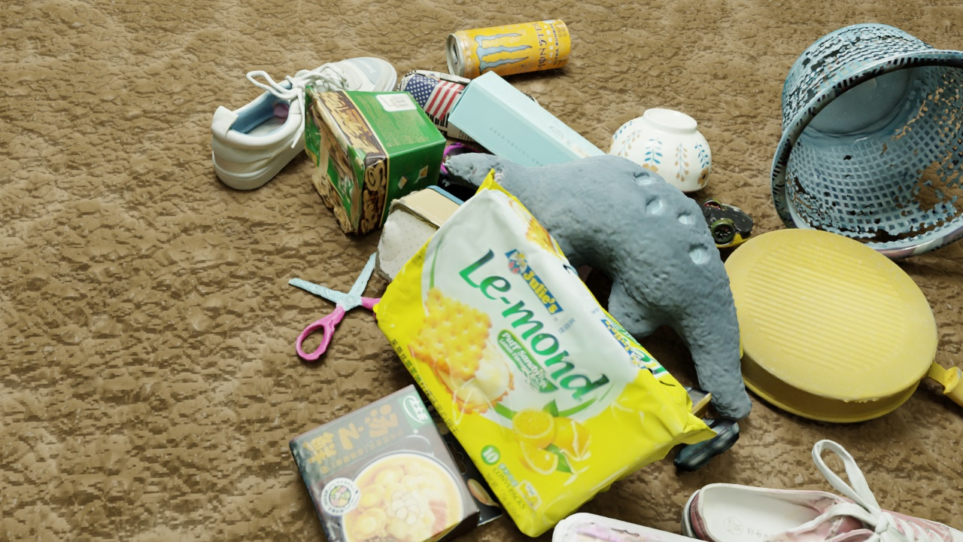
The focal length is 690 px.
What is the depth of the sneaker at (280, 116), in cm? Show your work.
Opposite edges: (218, 178), (381, 58)
Actual size parallel to the image plane ~ 21.3 cm
Size in the image = sqrt((381 - 218)**2 + (178 - 58)**2) = 202 px
Depth = focal length * actual size / size in the image = 690 * 21.3 / 202 = 72.8 cm
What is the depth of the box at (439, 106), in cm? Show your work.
Opposite edges: (397, 85), (467, 85)
Actual size parallel to the image plane ~ 7.9 cm
Size in the image = 467 - 397 = 70 px
Depth = focal length * actual size / size in the image = 690 * 7.9 / 70 = 77.9 cm
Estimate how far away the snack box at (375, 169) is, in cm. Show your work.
Opposite edges: (366, 91), (366, 234)
Actual size parallel to the image plane ~ 13.9 cm
Size in the image = 234 - 91 = 143 px
Depth = focal length * actual size / size in the image = 690 * 13.9 / 143 = 67.1 cm
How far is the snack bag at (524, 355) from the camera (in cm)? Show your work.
Opposite edges: (438, 227), (614, 483)
Actual size parallel to the image plane ~ 23.3 cm
Size in the image = sqrt((614 - 438)**2 + (483 - 227)**2) = 311 px
Depth = focal length * actual size / size in the image = 690 * 23.3 / 311 = 51.7 cm
